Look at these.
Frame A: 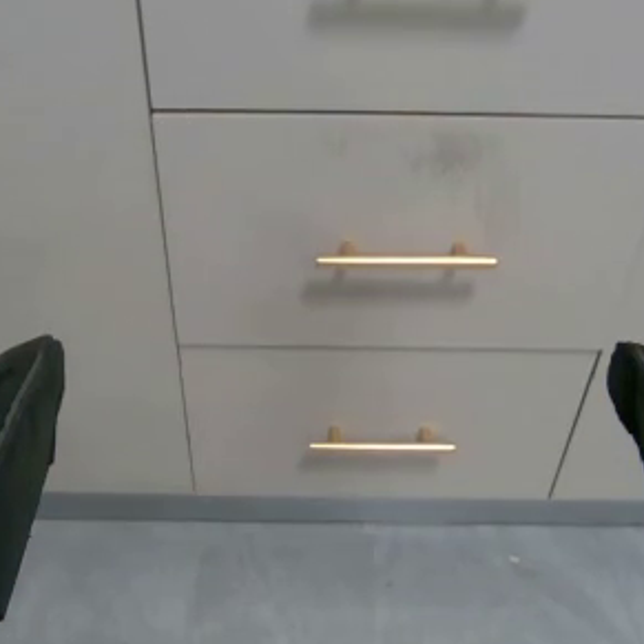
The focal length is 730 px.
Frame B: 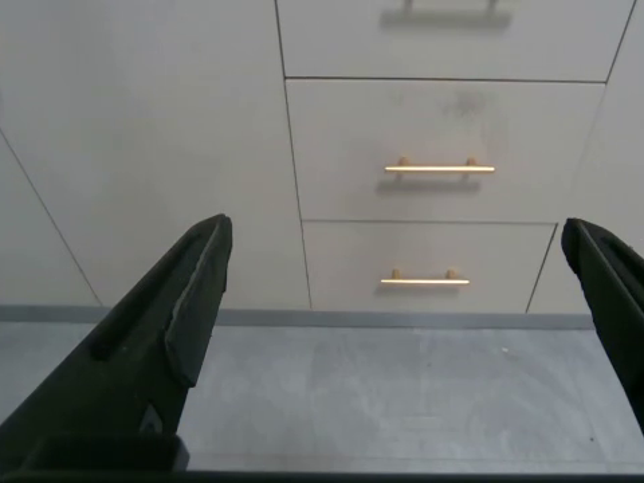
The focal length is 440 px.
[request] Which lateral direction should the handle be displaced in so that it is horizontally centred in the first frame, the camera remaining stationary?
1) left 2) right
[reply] 1
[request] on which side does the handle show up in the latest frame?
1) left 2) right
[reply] 2
